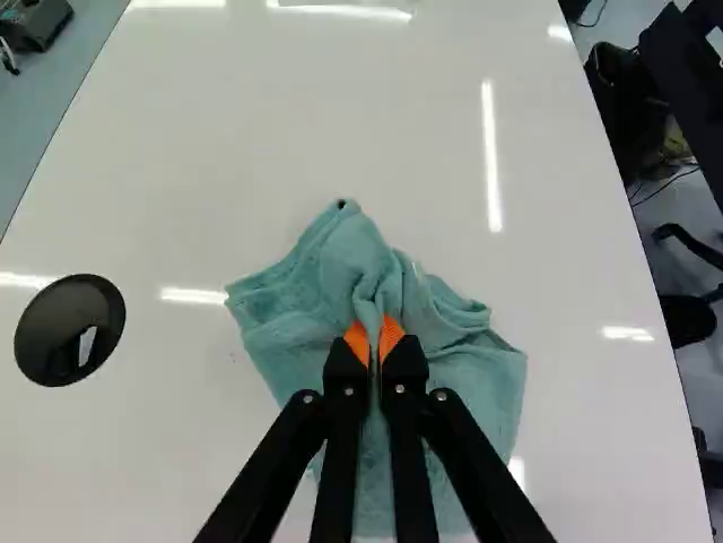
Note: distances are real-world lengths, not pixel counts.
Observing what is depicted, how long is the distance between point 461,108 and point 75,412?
447 mm

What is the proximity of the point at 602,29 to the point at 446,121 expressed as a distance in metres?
2.50

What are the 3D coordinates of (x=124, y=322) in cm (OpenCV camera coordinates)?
(-19.7, 3.2, 21.2)

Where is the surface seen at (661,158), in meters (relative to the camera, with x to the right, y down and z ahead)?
(1.311, -0.560, 1.182)

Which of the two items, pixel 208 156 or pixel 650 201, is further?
pixel 650 201

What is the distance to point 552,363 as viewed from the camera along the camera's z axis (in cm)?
22.0

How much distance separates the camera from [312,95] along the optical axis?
29.6 cm

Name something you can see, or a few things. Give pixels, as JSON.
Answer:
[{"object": "round black cable cap", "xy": [71, 328]}, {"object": "towel", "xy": [340, 273]}]

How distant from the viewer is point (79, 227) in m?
0.23

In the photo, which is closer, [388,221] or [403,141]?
[388,221]

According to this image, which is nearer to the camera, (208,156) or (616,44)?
(208,156)

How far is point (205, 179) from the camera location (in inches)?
10.10

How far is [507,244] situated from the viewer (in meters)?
0.25

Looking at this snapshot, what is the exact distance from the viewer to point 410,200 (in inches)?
10.26

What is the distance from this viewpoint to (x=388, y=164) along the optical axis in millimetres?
273

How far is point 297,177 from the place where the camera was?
0.26m

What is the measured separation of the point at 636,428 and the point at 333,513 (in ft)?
0.85

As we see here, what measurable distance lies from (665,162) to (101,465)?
6.414ft
